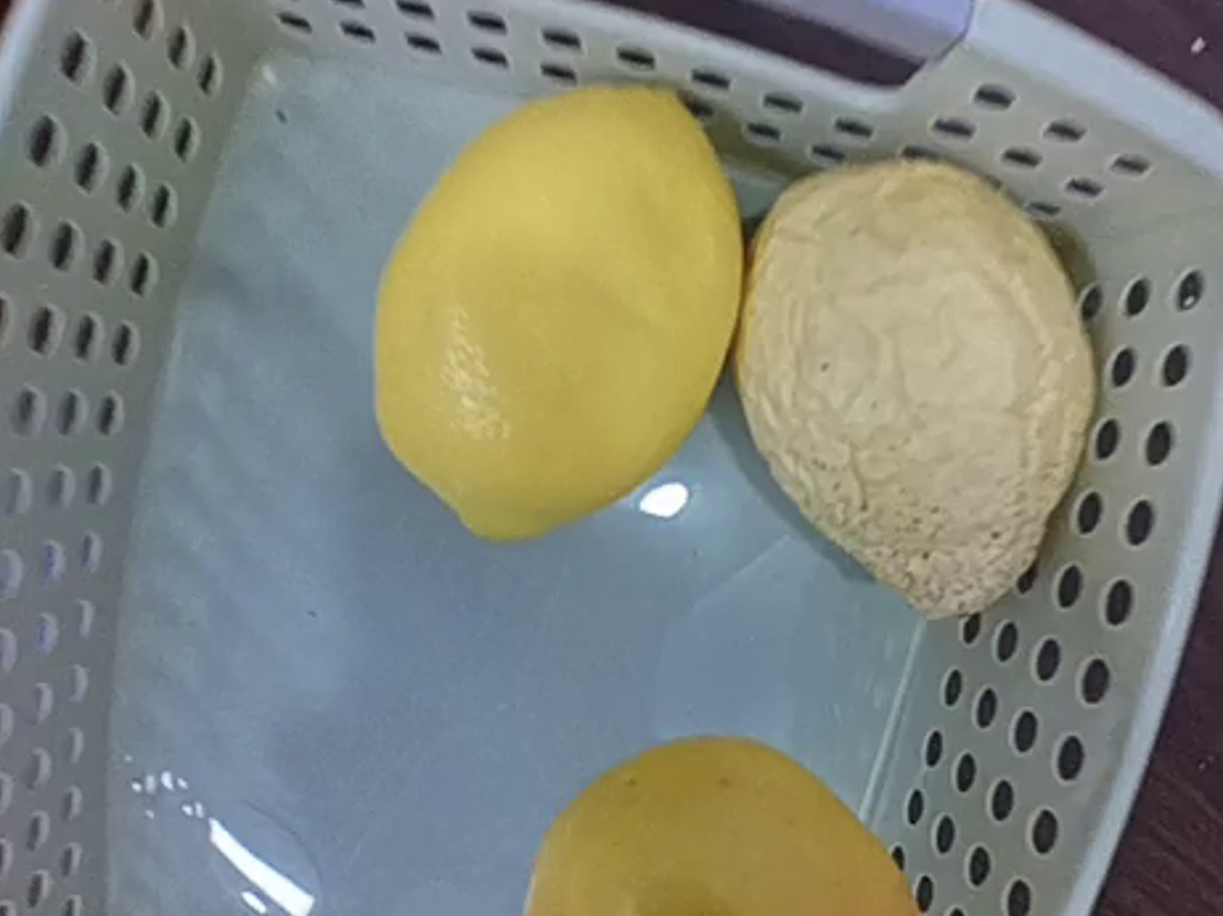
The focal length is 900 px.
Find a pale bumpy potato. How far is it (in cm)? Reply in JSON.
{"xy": [917, 385], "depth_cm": 13.7}
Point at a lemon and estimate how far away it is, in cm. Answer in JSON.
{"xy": [565, 276], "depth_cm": 13.7}
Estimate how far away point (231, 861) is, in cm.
18.8
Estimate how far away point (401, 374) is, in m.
0.139
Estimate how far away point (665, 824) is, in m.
0.085
